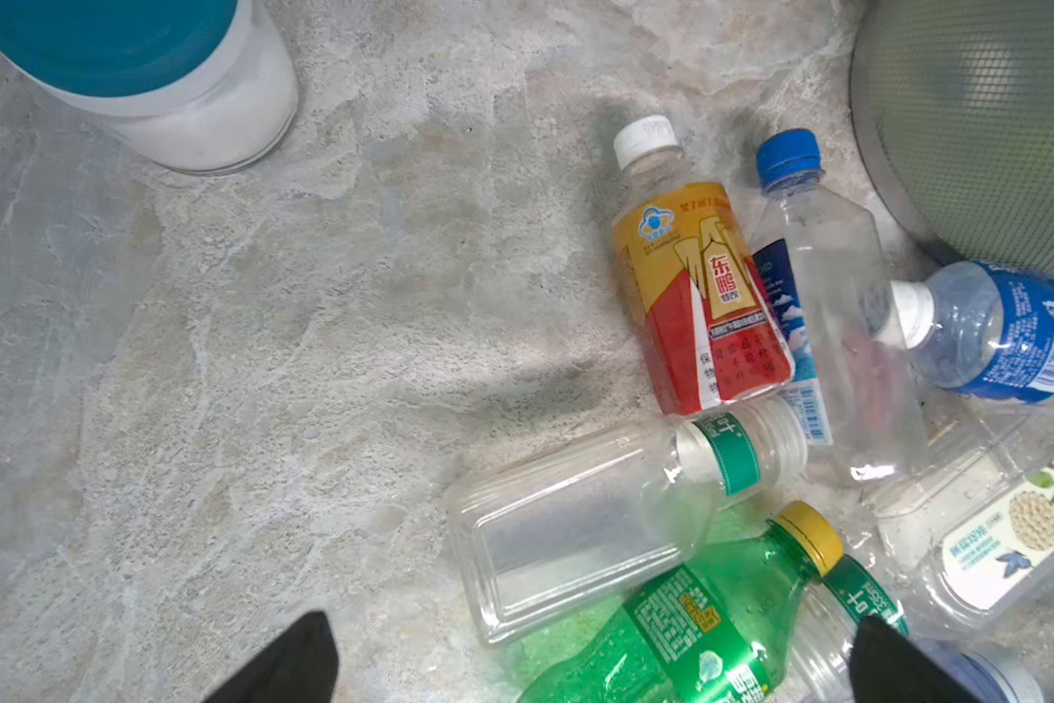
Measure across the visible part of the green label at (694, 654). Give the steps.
Physical size ≈ 3.1 cm
Edges: (667, 674), (734, 626)
Apparent size = √((734 - 667)² + (674 - 626)²) = 82 px
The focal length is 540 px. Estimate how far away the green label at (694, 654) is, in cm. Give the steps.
Depth = focal length · physical size / apparent size = 540 · 3.1 / 82 = 20.4 cm
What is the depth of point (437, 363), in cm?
26.6
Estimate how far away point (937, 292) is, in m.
0.266
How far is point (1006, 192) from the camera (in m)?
0.262
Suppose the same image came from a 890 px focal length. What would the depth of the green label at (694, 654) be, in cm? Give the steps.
Depth = focal length · physical size / apparent size = 890 · 3.1 / 82 = 33.6 cm
